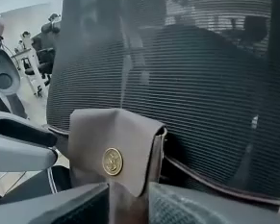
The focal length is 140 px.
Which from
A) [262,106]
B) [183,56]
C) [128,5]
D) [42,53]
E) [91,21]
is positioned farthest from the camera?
[42,53]

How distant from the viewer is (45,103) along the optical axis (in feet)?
5.847

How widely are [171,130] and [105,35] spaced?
0.197 metres

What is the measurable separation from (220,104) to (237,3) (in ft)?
0.450

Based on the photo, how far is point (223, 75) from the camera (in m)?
0.153

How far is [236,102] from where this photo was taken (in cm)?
14.5

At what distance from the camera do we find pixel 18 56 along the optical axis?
139.0cm

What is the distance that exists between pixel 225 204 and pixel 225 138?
0.099m

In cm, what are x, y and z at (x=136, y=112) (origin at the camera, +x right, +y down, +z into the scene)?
(-0.5, 0.0, 20.6)

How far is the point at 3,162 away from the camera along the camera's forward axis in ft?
0.394

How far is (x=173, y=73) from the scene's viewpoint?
0.598 ft

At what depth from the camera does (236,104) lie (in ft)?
0.477

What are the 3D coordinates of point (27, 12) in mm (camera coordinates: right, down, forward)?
(-3387, -3074, 3198)

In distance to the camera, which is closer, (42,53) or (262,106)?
(262,106)

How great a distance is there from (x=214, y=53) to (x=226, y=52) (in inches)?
0.58

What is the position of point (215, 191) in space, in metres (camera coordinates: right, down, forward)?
(0.093, 0.097, 0.155)

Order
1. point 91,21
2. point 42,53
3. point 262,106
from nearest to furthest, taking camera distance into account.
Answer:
point 262,106, point 91,21, point 42,53

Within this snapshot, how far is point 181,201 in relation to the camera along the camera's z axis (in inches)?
3.15

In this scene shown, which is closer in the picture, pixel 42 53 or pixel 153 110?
pixel 153 110

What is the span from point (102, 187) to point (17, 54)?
2088 millimetres

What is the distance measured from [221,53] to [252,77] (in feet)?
0.147

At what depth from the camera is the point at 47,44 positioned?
6.547 ft

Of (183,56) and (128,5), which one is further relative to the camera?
(128,5)
